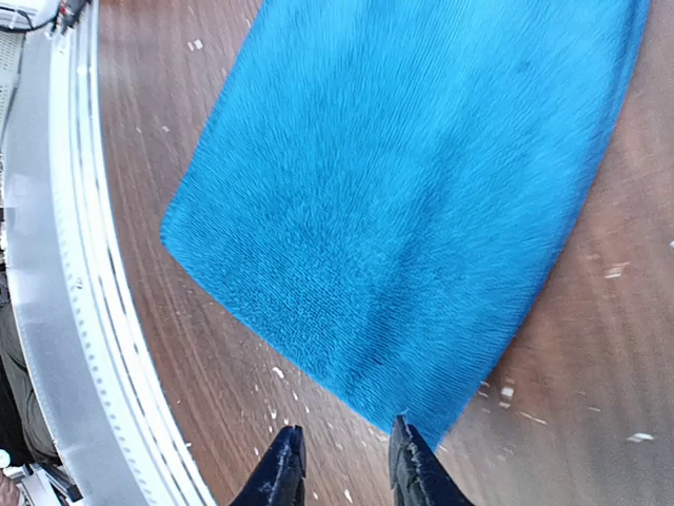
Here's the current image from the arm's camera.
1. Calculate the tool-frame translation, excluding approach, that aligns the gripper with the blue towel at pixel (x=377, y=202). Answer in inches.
Right by 0.4 inches; up by 2.2 inches.
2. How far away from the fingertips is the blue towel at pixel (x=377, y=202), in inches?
Approx. 2.9 inches.
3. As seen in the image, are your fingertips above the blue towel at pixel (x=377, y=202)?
No.
